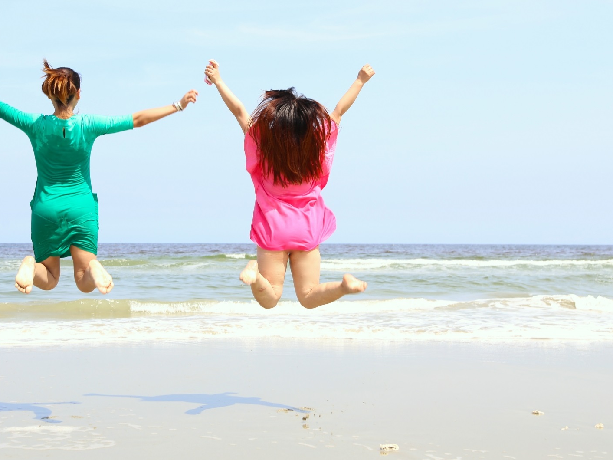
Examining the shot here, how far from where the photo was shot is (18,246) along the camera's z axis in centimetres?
6719

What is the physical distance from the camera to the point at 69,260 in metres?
28.6

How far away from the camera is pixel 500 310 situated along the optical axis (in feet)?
41.3

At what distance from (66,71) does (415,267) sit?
2364cm

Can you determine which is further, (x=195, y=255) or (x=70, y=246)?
(x=195, y=255)

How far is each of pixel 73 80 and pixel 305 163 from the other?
181 cm

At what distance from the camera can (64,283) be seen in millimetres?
16873

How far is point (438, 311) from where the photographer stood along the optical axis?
41.5 feet

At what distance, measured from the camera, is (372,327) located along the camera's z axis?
401 inches

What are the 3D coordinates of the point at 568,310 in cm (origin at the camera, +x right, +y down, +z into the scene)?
(496, 152, 1349)

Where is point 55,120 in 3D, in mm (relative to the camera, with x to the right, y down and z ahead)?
(-1809, -786, 4863)

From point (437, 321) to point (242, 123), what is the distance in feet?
22.4

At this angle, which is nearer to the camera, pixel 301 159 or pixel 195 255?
pixel 301 159

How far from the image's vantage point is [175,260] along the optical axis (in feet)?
95.5

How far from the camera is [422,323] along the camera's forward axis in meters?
10.8

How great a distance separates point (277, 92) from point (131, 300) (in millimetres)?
9359

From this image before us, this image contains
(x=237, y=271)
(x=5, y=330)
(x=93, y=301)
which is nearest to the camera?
(x=5, y=330)

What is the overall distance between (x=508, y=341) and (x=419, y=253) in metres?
37.4

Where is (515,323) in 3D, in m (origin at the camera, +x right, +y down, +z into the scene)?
(3.21, 1.43, 10.87)

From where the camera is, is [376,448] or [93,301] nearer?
[376,448]

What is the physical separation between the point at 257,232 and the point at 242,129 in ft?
2.50

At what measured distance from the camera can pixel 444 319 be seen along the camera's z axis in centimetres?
1121

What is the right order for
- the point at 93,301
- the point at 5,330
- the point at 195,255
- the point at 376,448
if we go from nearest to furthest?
the point at 376,448
the point at 5,330
the point at 93,301
the point at 195,255
